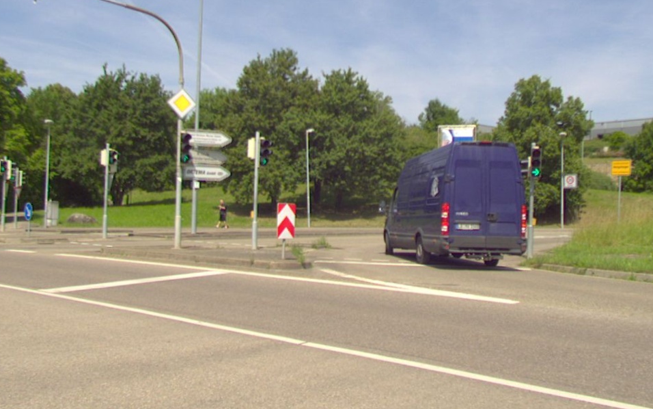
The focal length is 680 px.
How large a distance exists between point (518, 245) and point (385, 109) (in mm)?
37469

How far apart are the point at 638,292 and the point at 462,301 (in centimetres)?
347

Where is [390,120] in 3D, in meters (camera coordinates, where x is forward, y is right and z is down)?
(50.47, 4.75, -6.09)

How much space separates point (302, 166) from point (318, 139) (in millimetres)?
2345

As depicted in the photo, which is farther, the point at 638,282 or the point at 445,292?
the point at 638,282

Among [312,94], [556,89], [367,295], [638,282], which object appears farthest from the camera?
[312,94]

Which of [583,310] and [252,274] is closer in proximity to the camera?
[583,310]

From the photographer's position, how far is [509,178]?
14.5 metres

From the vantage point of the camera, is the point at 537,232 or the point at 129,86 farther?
the point at 129,86

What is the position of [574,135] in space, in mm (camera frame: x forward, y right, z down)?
(49855, 18185, -4929)

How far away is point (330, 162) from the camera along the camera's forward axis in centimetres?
4771

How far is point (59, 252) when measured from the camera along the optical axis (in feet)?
69.9

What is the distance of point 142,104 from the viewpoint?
199 ft

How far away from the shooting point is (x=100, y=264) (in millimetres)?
16014

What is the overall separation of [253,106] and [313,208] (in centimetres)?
984

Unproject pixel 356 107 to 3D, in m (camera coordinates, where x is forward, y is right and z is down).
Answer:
(50.02, 2.20, -6.91)

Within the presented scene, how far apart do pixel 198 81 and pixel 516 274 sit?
19.3 meters

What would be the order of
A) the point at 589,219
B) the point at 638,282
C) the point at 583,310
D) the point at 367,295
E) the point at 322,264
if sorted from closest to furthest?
the point at 583,310, the point at 367,295, the point at 638,282, the point at 322,264, the point at 589,219

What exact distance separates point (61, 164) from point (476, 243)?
54095 mm

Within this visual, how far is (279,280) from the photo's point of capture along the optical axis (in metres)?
12.5

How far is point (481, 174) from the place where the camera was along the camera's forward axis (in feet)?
47.4

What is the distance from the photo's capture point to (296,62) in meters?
54.5

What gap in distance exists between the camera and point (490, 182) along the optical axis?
14.4 metres
